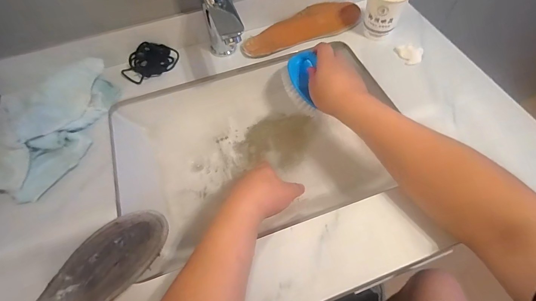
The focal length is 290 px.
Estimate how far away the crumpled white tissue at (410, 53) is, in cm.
52.4
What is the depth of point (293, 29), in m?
0.554
